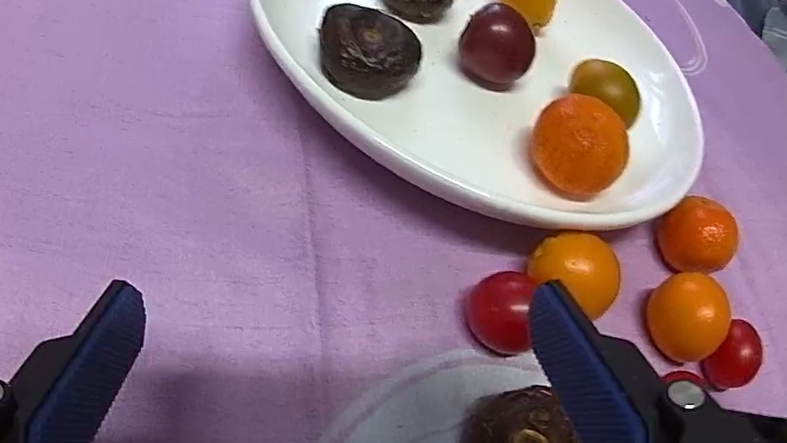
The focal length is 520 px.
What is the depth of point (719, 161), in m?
0.263
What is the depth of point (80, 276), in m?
0.153
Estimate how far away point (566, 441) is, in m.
0.128
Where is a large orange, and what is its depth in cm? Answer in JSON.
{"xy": [687, 310], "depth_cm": 16.2}
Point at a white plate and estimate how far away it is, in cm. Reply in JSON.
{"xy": [453, 135], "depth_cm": 22.3}
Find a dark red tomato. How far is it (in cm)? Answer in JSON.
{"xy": [500, 303], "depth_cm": 15.7}
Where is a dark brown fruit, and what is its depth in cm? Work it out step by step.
Position in the image: (368, 51)
Opposite edges: (319, 37), (417, 70)
Size in pixels = sqrt((417 - 319)^2 + (70 - 37)^2) = 103 px
True size: about 4.4 cm
Distance = focal length * true size / size in pixels = 520 * 4.4 / 103 = 22.2 cm
